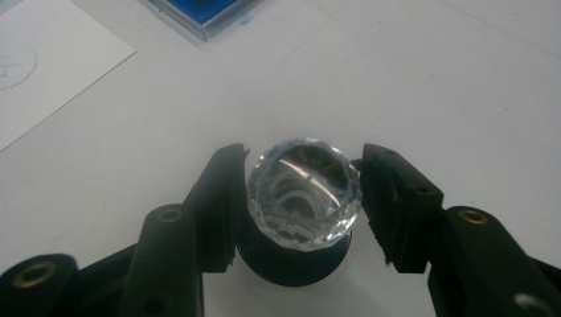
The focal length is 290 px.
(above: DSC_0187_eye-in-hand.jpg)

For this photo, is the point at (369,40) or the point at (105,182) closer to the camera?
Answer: The point at (105,182).
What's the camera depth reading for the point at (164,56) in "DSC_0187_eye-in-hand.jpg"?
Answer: 19.6 centimetres.
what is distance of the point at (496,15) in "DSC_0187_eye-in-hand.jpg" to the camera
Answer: 22.2 centimetres.
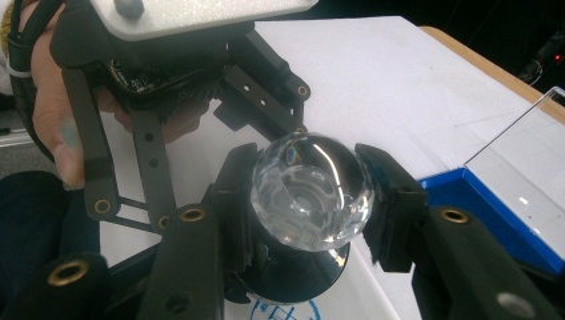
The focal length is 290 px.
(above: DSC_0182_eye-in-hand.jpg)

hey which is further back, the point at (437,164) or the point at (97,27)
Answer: The point at (437,164).
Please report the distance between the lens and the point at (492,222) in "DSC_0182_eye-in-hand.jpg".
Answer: 21.4 centimetres.
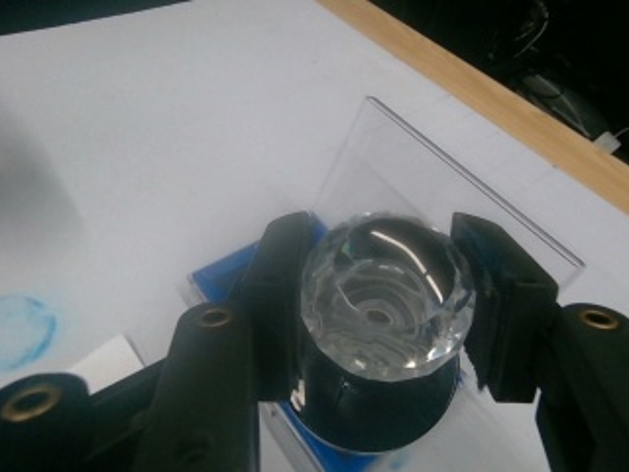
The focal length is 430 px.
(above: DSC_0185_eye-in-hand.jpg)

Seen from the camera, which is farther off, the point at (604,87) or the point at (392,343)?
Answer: The point at (604,87).
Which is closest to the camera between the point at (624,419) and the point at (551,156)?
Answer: The point at (624,419).
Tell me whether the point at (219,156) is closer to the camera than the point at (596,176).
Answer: Yes.
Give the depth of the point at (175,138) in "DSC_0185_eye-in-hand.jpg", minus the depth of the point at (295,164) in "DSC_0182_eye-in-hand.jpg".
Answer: 24.8 centimetres.
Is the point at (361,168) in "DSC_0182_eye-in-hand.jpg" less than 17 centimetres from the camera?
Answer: Yes.
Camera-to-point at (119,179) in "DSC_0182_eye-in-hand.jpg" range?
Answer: 21.1 centimetres.
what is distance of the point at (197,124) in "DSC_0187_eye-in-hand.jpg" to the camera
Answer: 17.4 centimetres.
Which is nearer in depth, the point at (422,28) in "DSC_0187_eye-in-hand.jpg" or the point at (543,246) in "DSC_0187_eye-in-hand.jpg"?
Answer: The point at (543,246) in "DSC_0187_eye-in-hand.jpg".
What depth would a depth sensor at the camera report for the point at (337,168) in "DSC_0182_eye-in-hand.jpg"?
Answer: 8.6 centimetres.
